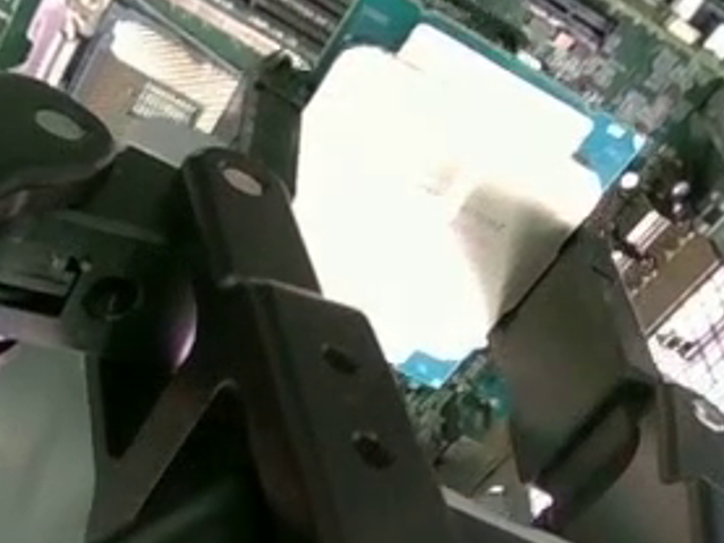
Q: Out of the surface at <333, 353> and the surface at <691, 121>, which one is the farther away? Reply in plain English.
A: The surface at <691, 121> is more distant.
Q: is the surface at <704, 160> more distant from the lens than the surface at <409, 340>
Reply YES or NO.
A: YES.
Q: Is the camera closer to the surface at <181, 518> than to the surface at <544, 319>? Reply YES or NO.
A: YES.
